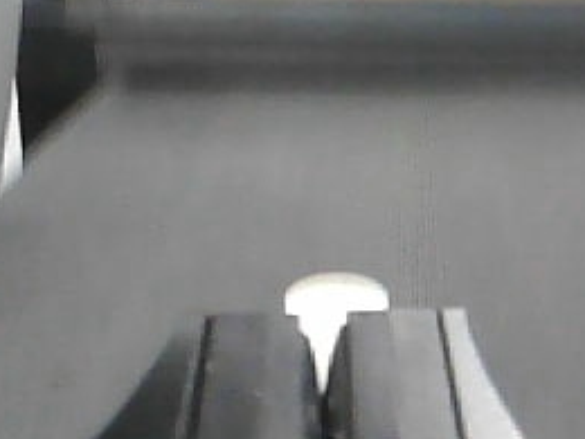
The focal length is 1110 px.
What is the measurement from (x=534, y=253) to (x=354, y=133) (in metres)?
0.242

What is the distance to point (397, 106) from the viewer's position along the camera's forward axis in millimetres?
889

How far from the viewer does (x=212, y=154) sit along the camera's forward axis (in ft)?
2.555

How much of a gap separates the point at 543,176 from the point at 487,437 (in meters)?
0.655

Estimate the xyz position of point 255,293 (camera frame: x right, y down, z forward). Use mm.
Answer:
(-19, 37, 566)

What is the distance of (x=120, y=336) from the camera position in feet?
1.727

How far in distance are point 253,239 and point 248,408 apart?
0.540 metres

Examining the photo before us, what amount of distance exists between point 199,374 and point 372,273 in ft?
1.614

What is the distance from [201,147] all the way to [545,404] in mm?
393

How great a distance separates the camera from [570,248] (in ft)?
2.011

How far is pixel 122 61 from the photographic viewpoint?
988 mm

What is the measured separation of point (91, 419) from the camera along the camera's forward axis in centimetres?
46.4

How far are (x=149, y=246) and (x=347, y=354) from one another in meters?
0.532

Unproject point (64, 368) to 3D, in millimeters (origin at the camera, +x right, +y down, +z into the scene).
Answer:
(-100, 64, 501)

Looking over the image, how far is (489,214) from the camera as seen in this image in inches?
26.07

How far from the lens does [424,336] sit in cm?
10.3

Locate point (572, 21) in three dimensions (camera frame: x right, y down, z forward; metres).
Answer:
(0.237, -0.167, 0.927)

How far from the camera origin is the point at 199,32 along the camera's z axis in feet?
3.159
